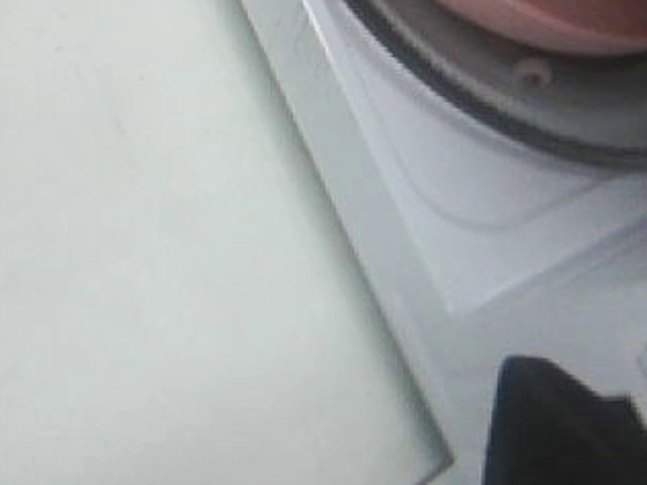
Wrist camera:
> What's the z-distance of point [377, 86] from the camera?
A: 53.7 inches B: 32.4 inches C: 19.6 inches D: 11.8 inches
D
> How far into the scene is point [226, 7], counting from the camera?
A: 55.6 inches B: 27.1 inches C: 13.2 inches D: 114.4 inches
C
> Camera-to-point [5, 203] range?
A: 7.0 inches B: 11.0 inches C: 4.5 inches D: 2.9 inches
B
> I need the actual distance from point [173, 316] to point [5, 203], not the on-screen one.
A: 2.3 inches B: 3.5 inches C: 1.5 inches
A
> How far into the scene is point [66, 93], counting from the camera?
A: 21.9 inches B: 76.7 inches C: 41.0 inches D: 11.7 inches
D
> Find the distance between point [39, 160] and the camera.
A: 26.7 inches B: 7.4 inches C: 11.3 inches D: 17.4 inches
C
> Distance from point [226, 7] to point [39, 160]?
A: 3.4 inches B: 6.3 inches C: 11.7 inches
A
